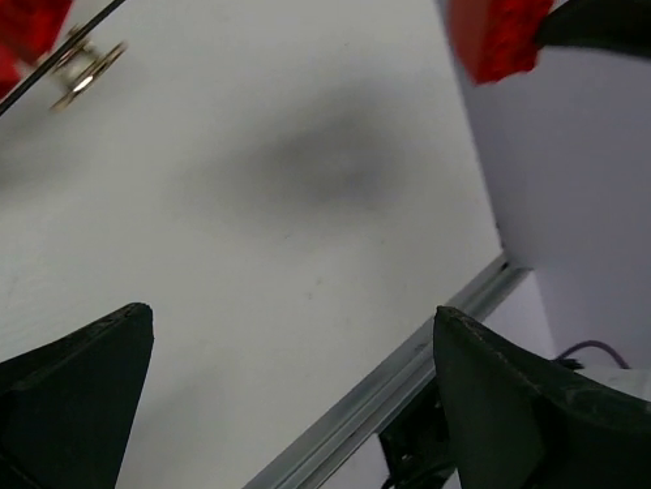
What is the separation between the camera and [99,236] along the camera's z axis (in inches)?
12.55

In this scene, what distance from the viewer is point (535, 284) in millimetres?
751

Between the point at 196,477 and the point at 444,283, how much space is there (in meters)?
0.35

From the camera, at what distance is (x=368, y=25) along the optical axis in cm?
53.3

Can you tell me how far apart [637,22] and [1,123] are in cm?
33.0

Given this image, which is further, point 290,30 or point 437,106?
point 437,106

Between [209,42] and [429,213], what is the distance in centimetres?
30.5

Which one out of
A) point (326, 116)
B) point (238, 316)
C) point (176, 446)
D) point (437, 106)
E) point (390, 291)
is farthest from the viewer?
point (437, 106)

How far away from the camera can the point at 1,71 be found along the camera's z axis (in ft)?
0.60

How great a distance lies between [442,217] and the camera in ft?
1.97

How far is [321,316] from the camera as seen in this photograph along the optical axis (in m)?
0.45

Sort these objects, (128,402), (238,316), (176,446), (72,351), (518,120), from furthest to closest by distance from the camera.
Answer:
(518,120), (238,316), (176,446), (128,402), (72,351)

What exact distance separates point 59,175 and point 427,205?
38.8cm

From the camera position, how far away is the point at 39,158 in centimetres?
29.8

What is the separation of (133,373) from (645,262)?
2.260 feet

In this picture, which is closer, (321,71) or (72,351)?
(72,351)

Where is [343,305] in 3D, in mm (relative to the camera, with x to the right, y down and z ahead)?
(16, 56, 470)

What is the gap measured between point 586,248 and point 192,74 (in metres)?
0.56

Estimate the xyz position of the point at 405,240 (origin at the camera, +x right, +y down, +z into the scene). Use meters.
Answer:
(0.084, -0.004, 0.545)

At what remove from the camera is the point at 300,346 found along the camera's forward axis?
1.407 ft

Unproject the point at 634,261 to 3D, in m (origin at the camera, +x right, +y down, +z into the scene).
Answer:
(0.393, 0.022, 0.658)

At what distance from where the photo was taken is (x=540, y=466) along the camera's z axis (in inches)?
3.12

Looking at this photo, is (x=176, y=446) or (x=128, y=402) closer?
(x=128, y=402)
